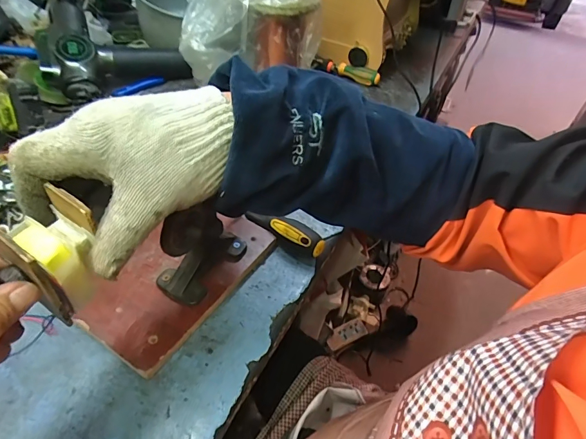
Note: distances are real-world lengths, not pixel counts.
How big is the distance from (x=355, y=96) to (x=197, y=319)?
0.254 meters

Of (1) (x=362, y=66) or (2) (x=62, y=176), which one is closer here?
(2) (x=62, y=176)

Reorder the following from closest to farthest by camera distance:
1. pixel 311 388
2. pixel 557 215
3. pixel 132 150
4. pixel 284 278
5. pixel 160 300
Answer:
pixel 132 150, pixel 557 215, pixel 160 300, pixel 284 278, pixel 311 388

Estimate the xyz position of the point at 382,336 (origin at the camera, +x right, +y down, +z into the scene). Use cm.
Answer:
(29.5, 38.9, 128.7)

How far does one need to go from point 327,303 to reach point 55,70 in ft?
2.520

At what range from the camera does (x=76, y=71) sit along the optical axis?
2.027 feet

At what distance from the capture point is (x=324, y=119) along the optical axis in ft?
0.875

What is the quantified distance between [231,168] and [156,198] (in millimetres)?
49

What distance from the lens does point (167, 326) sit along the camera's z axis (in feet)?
1.222

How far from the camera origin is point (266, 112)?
0.768 ft

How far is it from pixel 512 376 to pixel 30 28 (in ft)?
2.908

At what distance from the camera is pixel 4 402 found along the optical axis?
32.9cm

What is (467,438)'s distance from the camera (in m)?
0.184

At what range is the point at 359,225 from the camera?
327 mm

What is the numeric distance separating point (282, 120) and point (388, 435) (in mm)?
197

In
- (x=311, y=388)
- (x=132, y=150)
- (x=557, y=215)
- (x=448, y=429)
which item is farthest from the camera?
(x=311, y=388)

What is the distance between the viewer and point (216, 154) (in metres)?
0.241

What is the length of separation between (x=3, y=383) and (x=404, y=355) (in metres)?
1.129

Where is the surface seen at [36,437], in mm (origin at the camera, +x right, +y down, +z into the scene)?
(-207, 176, 314)

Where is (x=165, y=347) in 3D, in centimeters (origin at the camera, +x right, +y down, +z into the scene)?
(-11.7, 11.7, 35.7)

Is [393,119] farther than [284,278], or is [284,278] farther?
[284,278]

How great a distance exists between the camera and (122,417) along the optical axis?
326mm

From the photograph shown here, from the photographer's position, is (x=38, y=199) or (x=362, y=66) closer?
(x=38, y=199)
